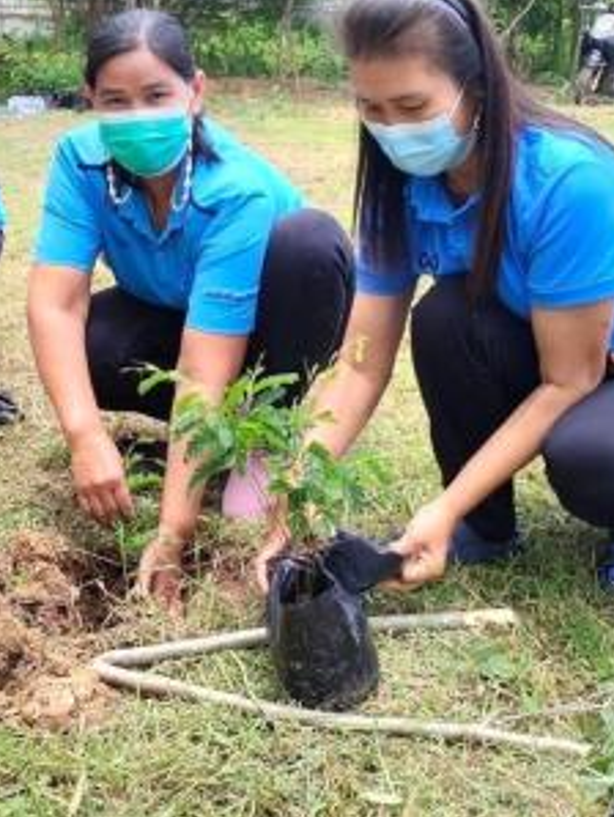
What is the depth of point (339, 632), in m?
2.010
